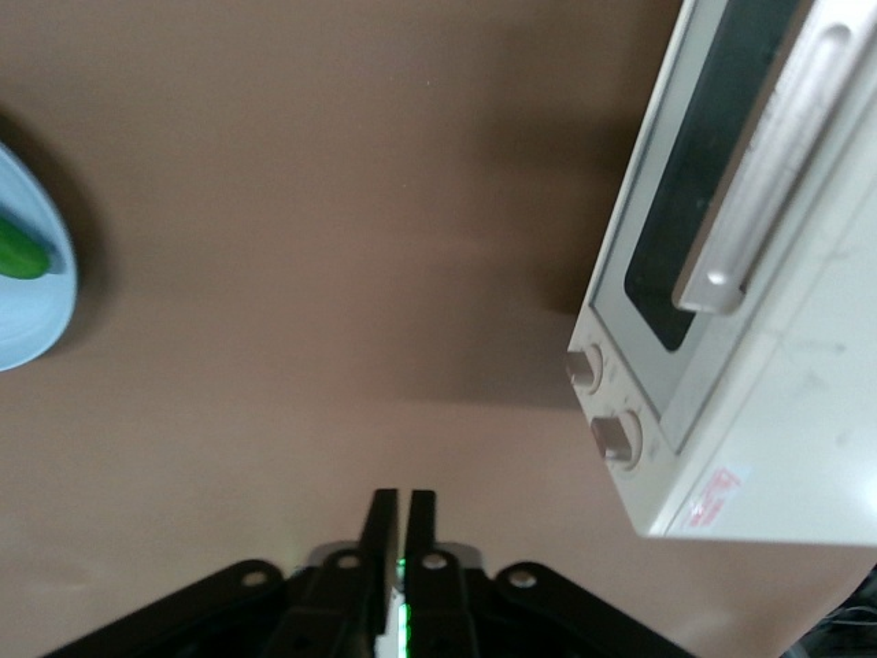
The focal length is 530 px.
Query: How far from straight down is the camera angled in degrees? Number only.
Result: 33
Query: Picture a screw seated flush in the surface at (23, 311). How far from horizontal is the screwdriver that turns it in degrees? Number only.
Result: 74
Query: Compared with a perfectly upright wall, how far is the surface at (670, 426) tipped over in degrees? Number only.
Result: 3
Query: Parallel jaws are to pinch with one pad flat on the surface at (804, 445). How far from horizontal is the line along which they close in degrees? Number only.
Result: 89
